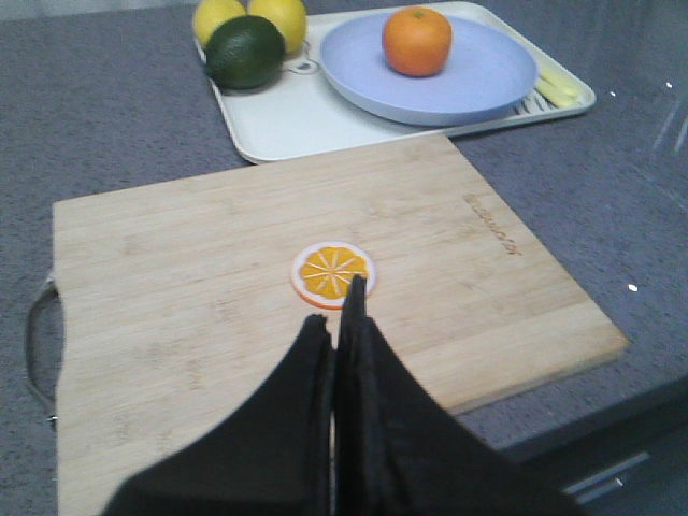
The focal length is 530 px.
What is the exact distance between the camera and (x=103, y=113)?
1.642 ft

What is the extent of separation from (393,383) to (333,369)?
0.027m

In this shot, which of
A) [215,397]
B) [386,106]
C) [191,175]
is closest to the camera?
[215,397]

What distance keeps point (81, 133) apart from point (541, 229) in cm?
40.4

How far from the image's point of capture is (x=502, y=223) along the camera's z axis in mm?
399

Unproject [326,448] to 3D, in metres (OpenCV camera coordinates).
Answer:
(-0.003, 0.033, 0.081)

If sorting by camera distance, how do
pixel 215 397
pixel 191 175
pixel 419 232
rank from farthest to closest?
pixel 191 175 > pixel 419 232 > pixel 215 397

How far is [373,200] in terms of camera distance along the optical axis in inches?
16.14

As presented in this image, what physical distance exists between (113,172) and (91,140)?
0.054 metres

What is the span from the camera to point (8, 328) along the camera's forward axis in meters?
0.328

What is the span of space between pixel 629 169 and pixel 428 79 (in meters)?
0.219

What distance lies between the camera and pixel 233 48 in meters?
0.497

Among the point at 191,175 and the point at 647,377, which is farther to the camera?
the point at 191,175

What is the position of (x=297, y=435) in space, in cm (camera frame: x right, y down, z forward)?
(-0.6, 2.6, 6.8)

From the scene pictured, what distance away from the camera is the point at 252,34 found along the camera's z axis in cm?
50.1

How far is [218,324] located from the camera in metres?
0.320

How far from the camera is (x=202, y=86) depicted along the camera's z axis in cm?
54.5

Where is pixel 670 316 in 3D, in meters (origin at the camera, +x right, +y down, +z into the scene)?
(0.222, 0.056, 0.362)

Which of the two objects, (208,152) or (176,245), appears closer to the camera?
(176,245)

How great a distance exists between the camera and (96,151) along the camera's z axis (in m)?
0.458

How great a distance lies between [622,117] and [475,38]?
183 mm

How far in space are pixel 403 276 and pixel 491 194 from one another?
0.119 m

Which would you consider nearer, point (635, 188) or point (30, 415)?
point (30, 415)
